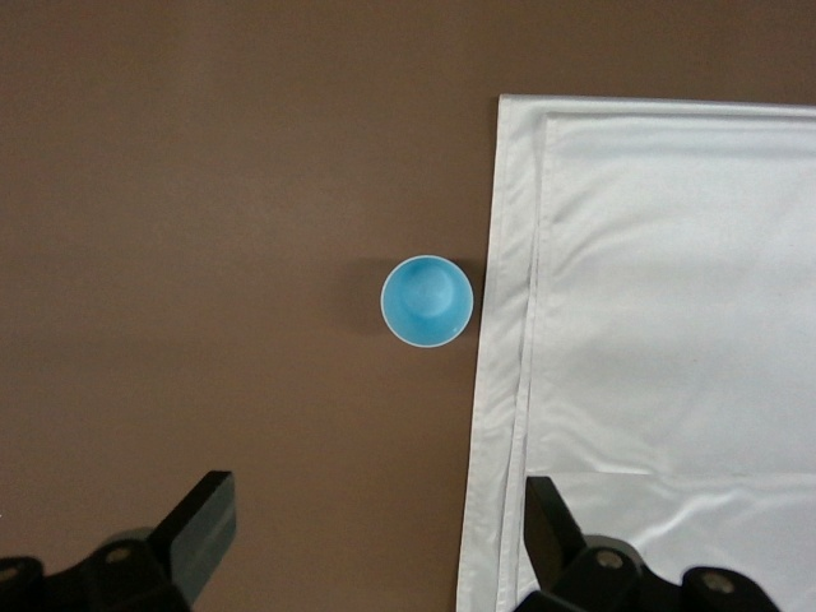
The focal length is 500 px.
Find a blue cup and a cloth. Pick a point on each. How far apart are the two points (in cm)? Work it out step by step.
Blue cup: pixel (426, 300), depth ~ 48.8 cm
Cloth: pixel (647, 369), depth ~ 49.5 cm
Offset in the image plane ~ 23.3 cm
Depth offset = 49.5 - 48.8 = 0.7 cm
Distance = sqrt(offset in the image plane**2 + depth offset**2) = sqrt(23.3**2 + 0.7**2) = 23.3 cm
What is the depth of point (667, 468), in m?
0.51
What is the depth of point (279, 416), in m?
0.52
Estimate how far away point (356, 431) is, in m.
0.52
